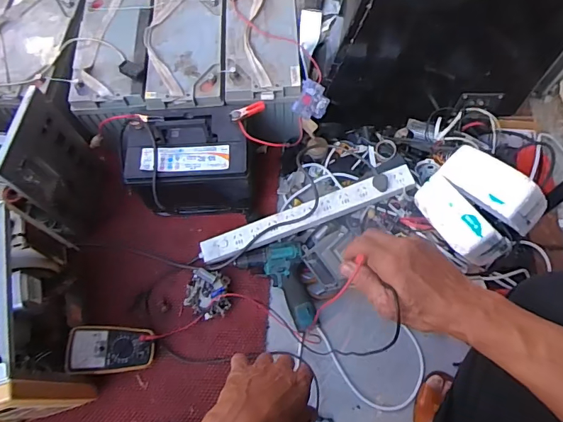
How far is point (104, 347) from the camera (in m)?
0.89
